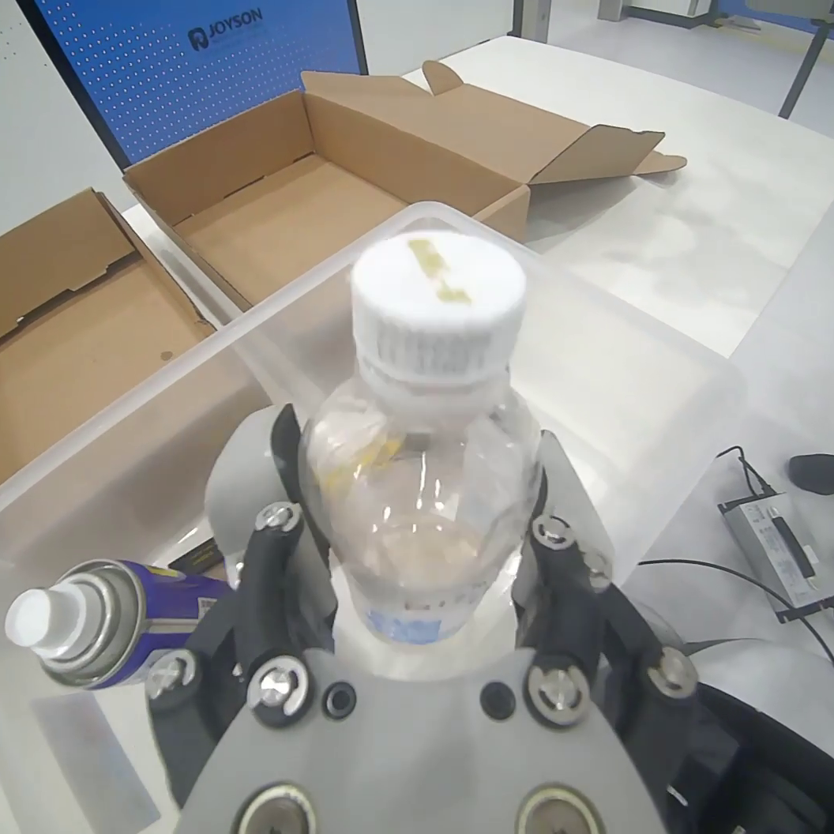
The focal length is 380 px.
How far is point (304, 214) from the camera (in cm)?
39.0
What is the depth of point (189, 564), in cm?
21.7
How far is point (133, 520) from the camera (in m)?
0.209
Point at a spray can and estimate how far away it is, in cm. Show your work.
Pixel: (97, 629)
Edge pixels: (100, 688), (126, 562)
Apparent span = sqrt((126 - 100)**2 + (688 - 562)**2) = 129 px
Physical span ~ 4.1 cm
Distance from the camera = focal length * physical span / apparent span = 380 * 4.1 / 129 = 12.1 cm
